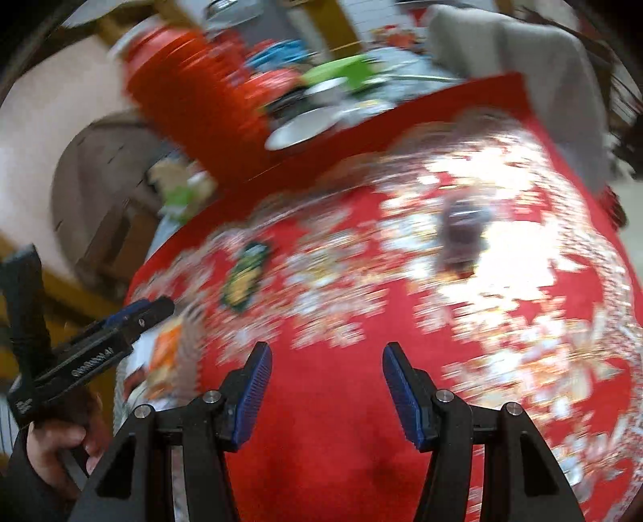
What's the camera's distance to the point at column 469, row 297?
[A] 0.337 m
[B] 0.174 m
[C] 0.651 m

[B]

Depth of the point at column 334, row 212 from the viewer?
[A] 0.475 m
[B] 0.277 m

[B]

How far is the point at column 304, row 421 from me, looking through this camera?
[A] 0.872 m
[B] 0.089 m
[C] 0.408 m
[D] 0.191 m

[D]

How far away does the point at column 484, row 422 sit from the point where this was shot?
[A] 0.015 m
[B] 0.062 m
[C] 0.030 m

[B]

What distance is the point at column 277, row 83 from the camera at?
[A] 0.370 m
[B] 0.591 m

[A]

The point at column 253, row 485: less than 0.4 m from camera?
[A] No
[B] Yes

[B]

